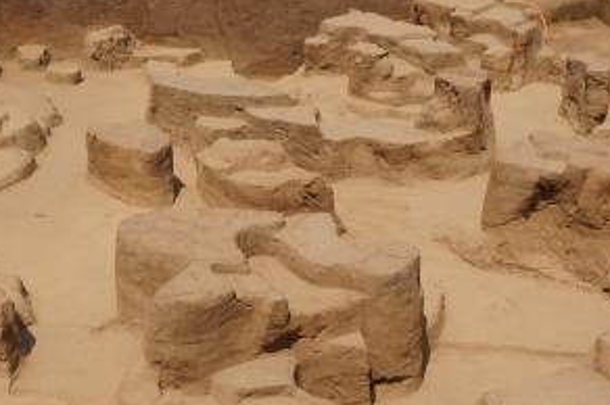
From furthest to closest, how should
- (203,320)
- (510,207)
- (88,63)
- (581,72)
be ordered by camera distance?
(88,63)
(581,72)
(510,207)
(203,320)

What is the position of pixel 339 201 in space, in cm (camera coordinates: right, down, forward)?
(20, -1, 569)

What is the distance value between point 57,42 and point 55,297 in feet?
12.9

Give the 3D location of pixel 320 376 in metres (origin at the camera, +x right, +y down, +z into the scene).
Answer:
(0.06, 0.69, 4.00)

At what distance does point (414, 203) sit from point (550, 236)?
35.6 inches

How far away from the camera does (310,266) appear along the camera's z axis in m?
4.15

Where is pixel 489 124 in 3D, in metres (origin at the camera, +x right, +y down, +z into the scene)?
(1.15, -0.49, 6.16)

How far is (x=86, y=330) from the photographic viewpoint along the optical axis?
14.5 feet

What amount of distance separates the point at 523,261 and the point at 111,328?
83.8 inches

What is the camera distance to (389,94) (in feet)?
22.7

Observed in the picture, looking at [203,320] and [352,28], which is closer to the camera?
[203,320]

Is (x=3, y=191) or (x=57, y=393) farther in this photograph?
(x=3, y=191)

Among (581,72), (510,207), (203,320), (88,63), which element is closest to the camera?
(203,320)

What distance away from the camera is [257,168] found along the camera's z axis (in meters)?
5.27

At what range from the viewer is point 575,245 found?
199 inches

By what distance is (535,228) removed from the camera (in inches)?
201

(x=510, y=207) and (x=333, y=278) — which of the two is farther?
(x=510, y=207)

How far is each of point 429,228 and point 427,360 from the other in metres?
1.25

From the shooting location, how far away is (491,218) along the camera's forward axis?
5192mm

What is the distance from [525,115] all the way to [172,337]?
156 inches

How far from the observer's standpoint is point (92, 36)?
789 centimetres

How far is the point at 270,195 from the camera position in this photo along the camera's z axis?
4.98 m

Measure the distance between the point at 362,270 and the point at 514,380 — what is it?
0.88 meters
